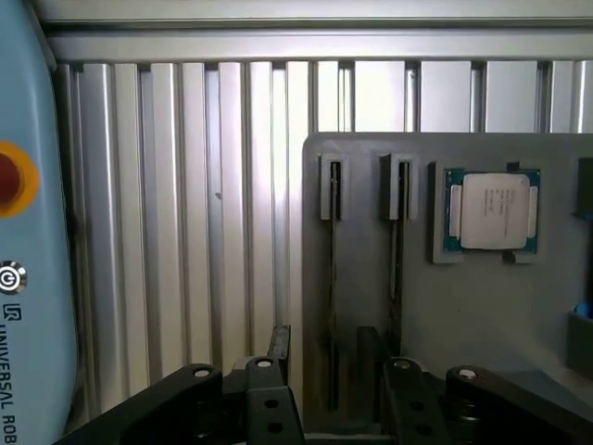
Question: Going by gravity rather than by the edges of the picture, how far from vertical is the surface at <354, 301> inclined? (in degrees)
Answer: 90°.

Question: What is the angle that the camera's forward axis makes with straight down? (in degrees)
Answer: 3°.

